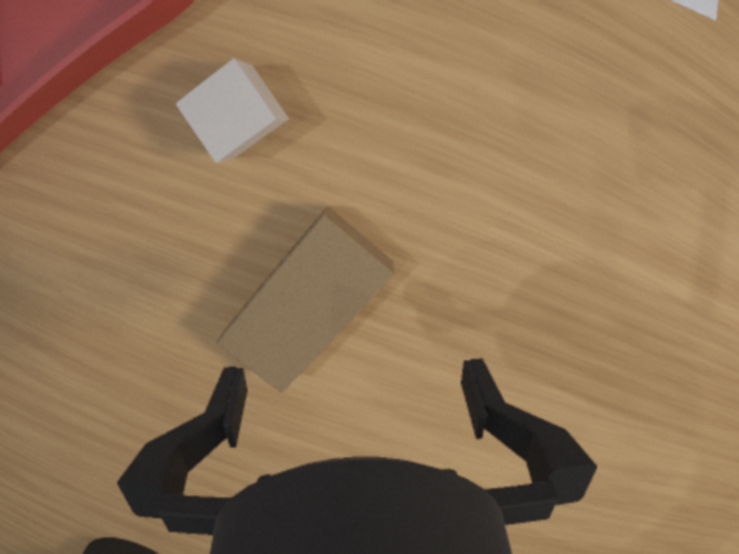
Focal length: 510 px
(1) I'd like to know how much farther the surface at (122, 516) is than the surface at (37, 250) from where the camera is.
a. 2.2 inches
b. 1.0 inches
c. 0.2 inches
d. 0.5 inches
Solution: a
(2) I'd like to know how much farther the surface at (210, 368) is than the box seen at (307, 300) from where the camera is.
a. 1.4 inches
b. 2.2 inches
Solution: a
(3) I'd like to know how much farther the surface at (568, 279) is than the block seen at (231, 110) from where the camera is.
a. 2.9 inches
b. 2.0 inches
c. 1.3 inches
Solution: b
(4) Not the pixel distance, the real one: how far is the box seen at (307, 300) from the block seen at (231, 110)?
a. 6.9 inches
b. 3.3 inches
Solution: b
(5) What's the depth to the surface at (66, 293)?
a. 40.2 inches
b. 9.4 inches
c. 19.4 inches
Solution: b
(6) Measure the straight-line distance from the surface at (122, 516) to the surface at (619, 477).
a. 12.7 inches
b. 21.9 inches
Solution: a
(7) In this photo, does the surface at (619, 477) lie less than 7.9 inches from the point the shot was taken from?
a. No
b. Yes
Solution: a
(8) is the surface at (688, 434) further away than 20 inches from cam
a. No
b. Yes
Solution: a
